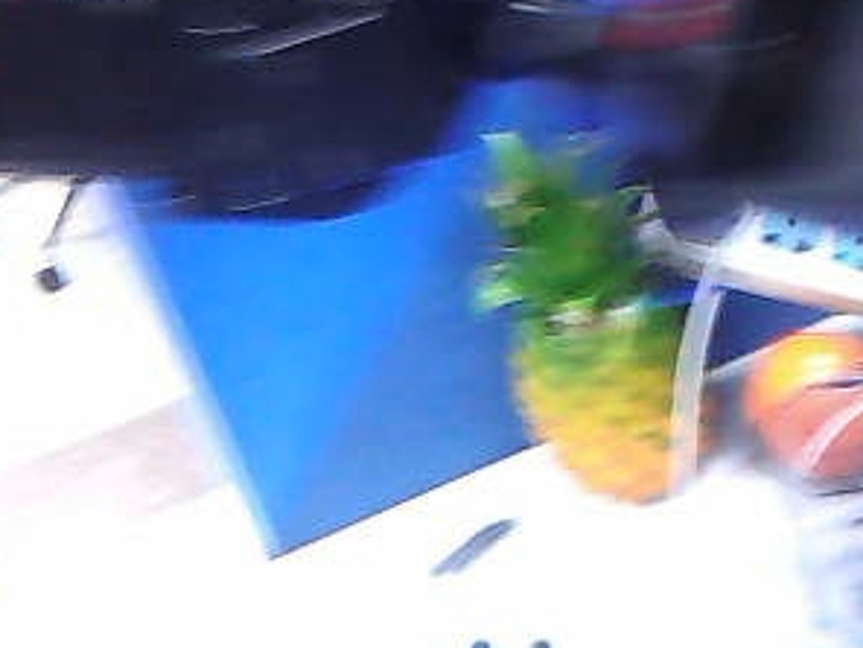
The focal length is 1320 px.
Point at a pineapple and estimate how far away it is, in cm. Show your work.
Pixel: (593, 354)
Edge pixels: (516, 316), (679, 322)
Size in pixels = √((679 − 516)² + (322 − 316)²) = 163 px
True size ≈ 8.5 cm
Distance = focal length × true size / size in pixels = 1320 × 8.5 / 163 = 68.8 cm
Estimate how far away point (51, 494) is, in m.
2.302
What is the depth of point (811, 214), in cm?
17.7
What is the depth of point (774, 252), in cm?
70.8
